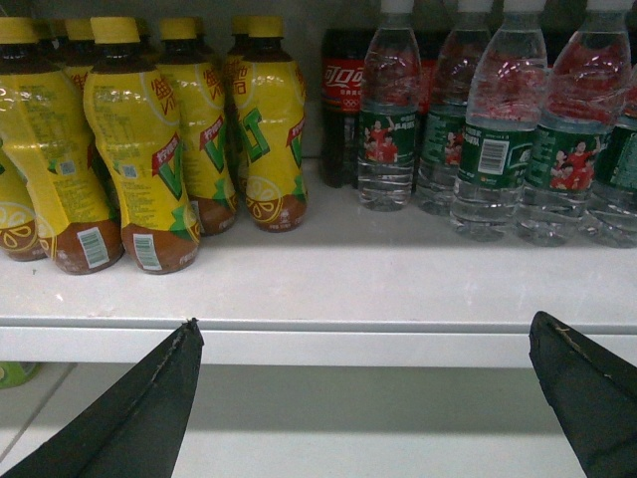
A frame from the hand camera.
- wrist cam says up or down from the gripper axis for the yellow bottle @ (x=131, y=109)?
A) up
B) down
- A) up
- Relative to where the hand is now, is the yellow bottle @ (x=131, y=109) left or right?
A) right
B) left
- B) left
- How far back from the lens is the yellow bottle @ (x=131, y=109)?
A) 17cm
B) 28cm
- B) 28cm
